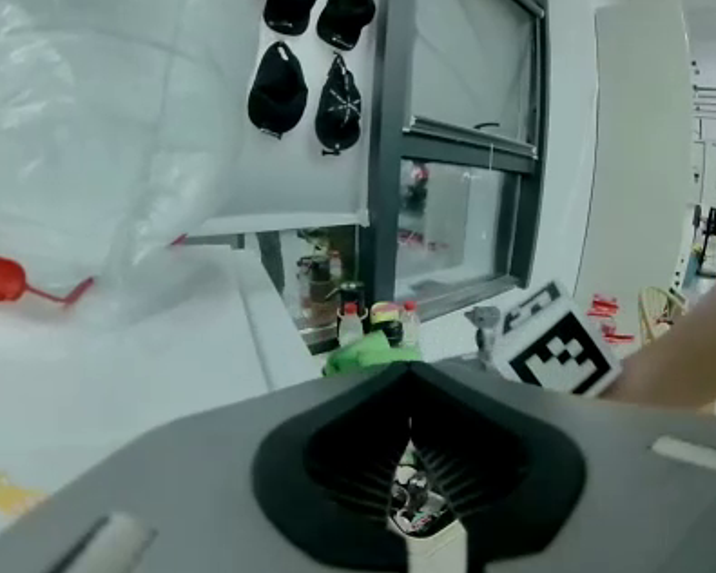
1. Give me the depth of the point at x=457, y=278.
121.3 cm.
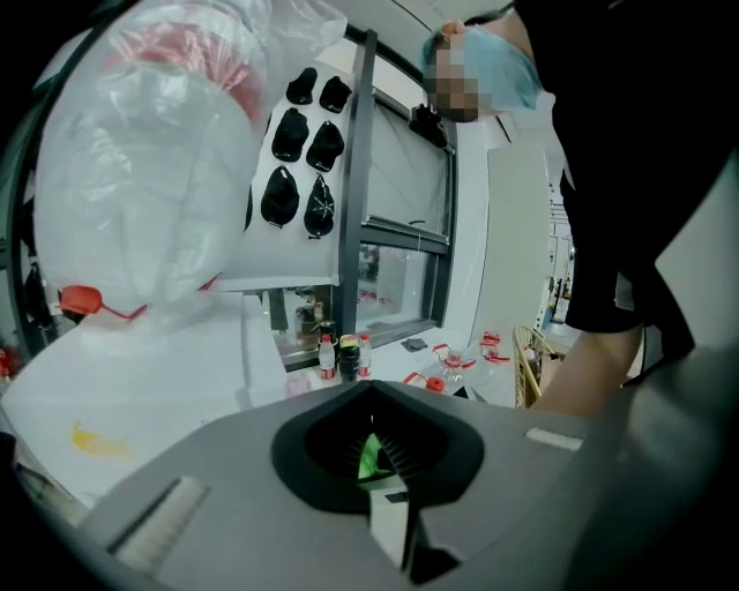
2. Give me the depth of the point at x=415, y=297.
133.5 cm.
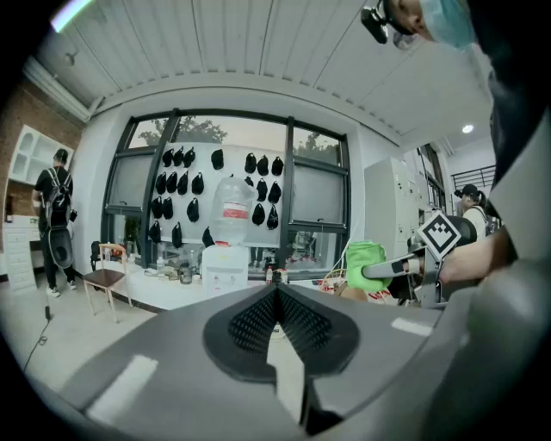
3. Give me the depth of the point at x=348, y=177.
166.8 cm.
